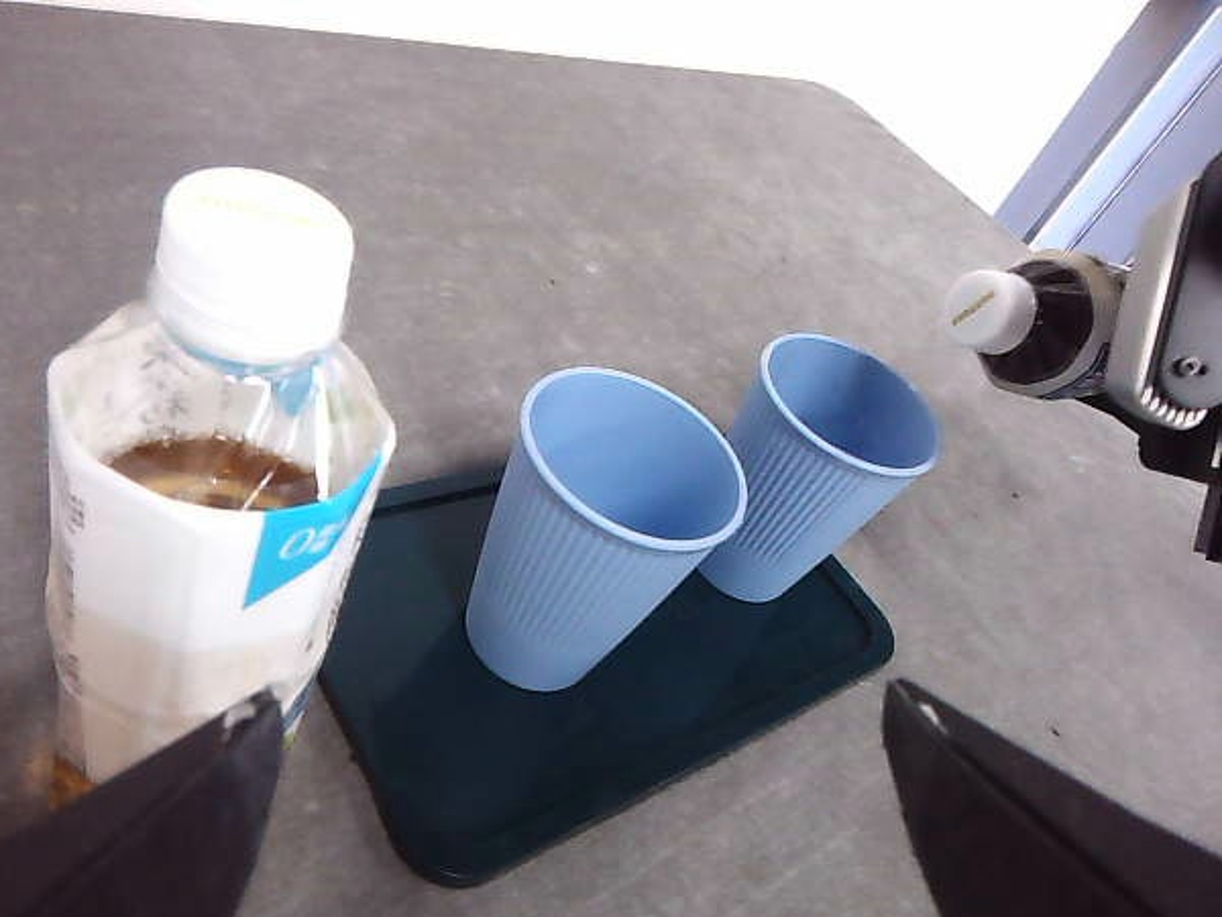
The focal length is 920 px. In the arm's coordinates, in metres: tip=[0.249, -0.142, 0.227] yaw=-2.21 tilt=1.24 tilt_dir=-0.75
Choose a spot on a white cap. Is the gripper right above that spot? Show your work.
White cap: pixel (255, 249)
Where the gripper would land: below the image
Offset right in the image ≈ -0.062 m
Offset up in the image ≈ 0.063 m
Image right, in the arm's axes = (cos(yaw), sin(yaw)) = (cos(-2.21), sin(-2.21)) = (-0.597, -0.803)
Image up, in the arm's axes = (-sin(yaw), cos(yaw)) = (0.803, -0.597)
Move = offset right × image right + offset up × image up = -0.062 × (-0.597, -0.803) + 0.063 × (0.803, -0.597) = (0.088, 0.012) m
Target = tip + move = (0.249, -0.142) + (0.088, 0.012) = (0.337, -0.130) m
Distance to move = √(0.088² + 0.012²) = 0.089 m
Lined up (within 0.02 m)? 0.089 ≥ 0.02, so no
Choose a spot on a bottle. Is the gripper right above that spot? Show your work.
Bottle: pixel (225, 433)
Where the gripper would land: below the image
Offset right in the image ≈ -0.062 m
Offset up in the image ≈ 0.056 m
Image right, in the arm's axes = (cos(yaw), sin(yaw)) = (cos(-2.21), sin(-2.21)) = (-0.597, -0.803)
Image up, in the arm's axes = (-sin(yaw), cos(yaw)) = (0.803, -0.597)
Move = offset right × image right + offset up × image up = -0.062 × (-0.597, -0.803) + 0.056 × (0.803, -0.597) = (0.082, 0.016) m
Target = tip + move = (0.249, -0.142) + (0.082, 0.016) = (0.331, -0.126) m
Distance to move = √(0.082² + 0.016²) = 0.084 m
Lined up (within 0.02 m)? 0.084 ≥ 0.02, so no
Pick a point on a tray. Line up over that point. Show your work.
Tray: pixel (485, 769)
Where the gripper would land: below the image
Offset right in the image ≈ 0.023 m
Offset up in the image ≈ 0.115 m
Image right, in the arm's axes = (cos(yaw), sin(yaw)) = (cos(-2.21), sin(-2.21)) = (-0.597, -0.803)
Image up, in the arm's axes = (-sin(yaw), cos(yaw)) = (0.803, -0.597)
Move = offset right × image right + offset up × image up = 0.023 × (-0.597, -0.803) + 0.115 × (0.803, -0.597) = (0.079, -0.087) m
Target = tip + move = (0.249, -0.142) + (0.079, -0.087) = (0.328, -0.229) m
Distance to move = √(0.079² + (-0.087)²) = 0.118 m
Lined up to begin with (within 0.02 m)? 0.118 ≥ 0.02, so no
